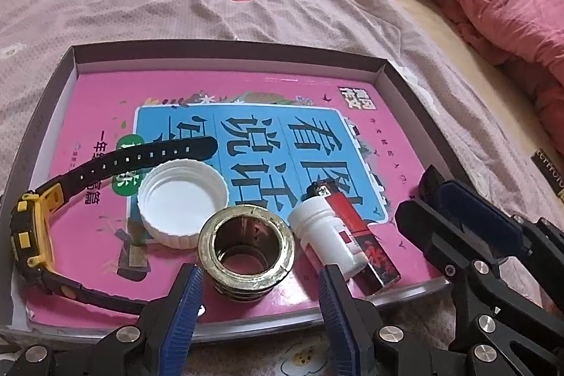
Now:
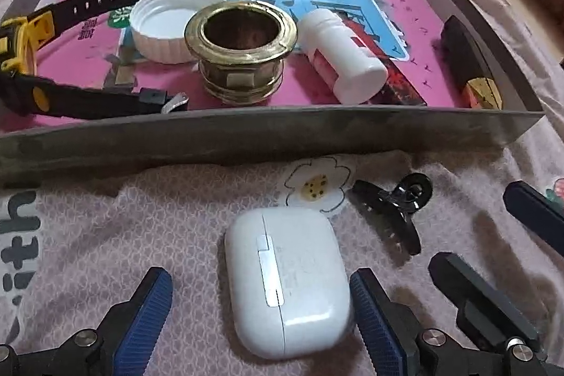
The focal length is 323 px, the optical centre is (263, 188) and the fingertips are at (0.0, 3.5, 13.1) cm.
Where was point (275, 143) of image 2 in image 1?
[272, 334]
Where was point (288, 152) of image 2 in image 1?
[283, 333]
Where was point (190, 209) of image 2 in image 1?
out of view
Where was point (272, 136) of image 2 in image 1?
[270, 334]
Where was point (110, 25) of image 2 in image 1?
[114, 190]
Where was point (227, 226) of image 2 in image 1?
out of view
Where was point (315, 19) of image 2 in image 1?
[308, 211]
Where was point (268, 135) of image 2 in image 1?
[268, 334]
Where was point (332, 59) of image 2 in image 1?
[322, 254]
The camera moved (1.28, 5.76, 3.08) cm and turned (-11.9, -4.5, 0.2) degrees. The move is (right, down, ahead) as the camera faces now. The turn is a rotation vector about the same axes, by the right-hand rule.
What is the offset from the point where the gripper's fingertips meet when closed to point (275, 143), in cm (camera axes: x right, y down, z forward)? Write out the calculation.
Same point in image 1: (272, 334)
Lens distortion: too large to triangulate
Depth ≈ 12.3 cm
Right of the camera = (x − centre x) × depth / focal length = (275 − 263) × 12.3 / 323 = 0.5 cm
Down from the camera = (y − centre y) × depth / focal length = (143 − 188) × 12.3 / 323 = -1.7 cm
From the fingertips = (right, down, depth) − fingertips = (0.5, -1.7, 12.3) − (0.0, 3.5, 13.1) = (0.5, -5.2, -0.8) cm
Would closing now pinch that exact spot? no
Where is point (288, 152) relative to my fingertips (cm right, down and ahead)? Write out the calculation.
Same point in image 1: (283, 333)
Lens distortion: too large to triangulate
Depth ≈ 13.3 cm
Right of the camera = (x − centre x) × depth / focal length = (288 − 263) × 13.3 / 323 = 1.0 cm
Down from the camera = (y − centre y) × depth / focal length = (152 − 188) × 13.3 / 323 = -1.5 cm
From the fingertips = (right, down, depth) − fingertips = (1.0, -1.5, 13.3) − (0.0, 3.5, 13.1) = (1.0, -5.0, 0.2) cm
Would closing now pinch that exact spot? no
